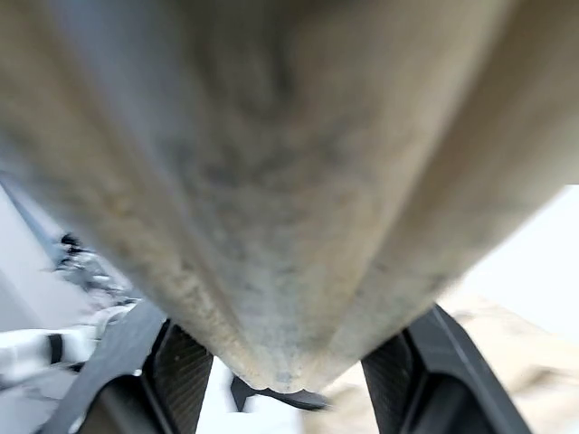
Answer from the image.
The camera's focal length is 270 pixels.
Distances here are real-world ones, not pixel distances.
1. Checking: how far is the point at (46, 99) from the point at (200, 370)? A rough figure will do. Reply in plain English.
As the crow flies, the point at (46, 99) to the point at (200, 370) is 3 in.
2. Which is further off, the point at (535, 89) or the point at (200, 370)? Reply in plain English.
From the camera's viewpoint, the farther of the point at (535, 89) and the point at (200, 370) is the point at (200, 370).
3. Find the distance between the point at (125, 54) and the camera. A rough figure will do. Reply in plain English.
Measured from the camera, the point at (125, 54) is 1 in away.
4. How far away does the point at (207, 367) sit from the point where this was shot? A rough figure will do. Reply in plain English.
The estimated depth of the point at (207, 367) from the camera is 3 in.
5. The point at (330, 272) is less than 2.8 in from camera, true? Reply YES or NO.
YES.
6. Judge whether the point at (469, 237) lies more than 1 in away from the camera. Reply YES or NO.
YES.
